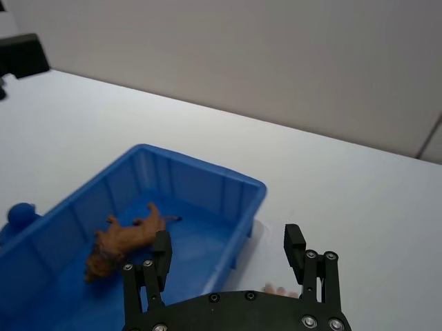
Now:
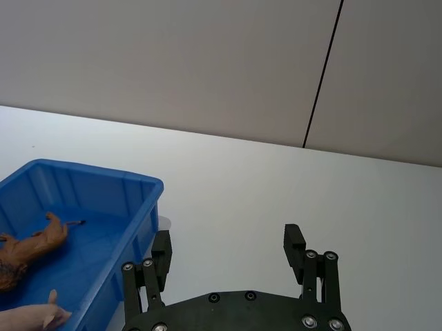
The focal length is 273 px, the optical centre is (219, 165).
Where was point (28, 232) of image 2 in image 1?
[127, 215]
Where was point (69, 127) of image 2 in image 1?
[162, 109]
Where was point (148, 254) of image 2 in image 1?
[241, 261]
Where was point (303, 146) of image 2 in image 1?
[415, 156]
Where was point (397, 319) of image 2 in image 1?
out of view
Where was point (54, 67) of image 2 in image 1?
[155, 48]
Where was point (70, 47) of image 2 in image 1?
[173, 28]
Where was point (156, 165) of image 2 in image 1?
[248, 159]
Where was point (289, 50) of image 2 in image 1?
[429, 40]
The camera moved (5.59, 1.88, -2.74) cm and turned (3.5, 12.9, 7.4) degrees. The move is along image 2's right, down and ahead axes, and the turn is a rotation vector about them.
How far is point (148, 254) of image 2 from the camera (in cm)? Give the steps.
Match in image 1: (241, 261)
Lens distortion: small
Without the rotation = (241, 261) rotated by (-3.5, -12.9, -7.4) degrees = (193, 281)
Parallax in x = 193 − 148 = 45 px
Pixels from centre = 193 − 219 = -26 px
Depth = (focal length × move right − pixels from centre × move ahead) ÷ parallax = (273 × 5.59 − (-26) × (-2.74)) ÷ 45 = (1526.07 − 71.24) ÷ 45 = 1454.83 ÷ 45 = 32.3 cm
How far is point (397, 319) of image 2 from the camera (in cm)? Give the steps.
Match in image 1: out of view, so can't triangulate
Estimated depth ≈ 27.9 cm
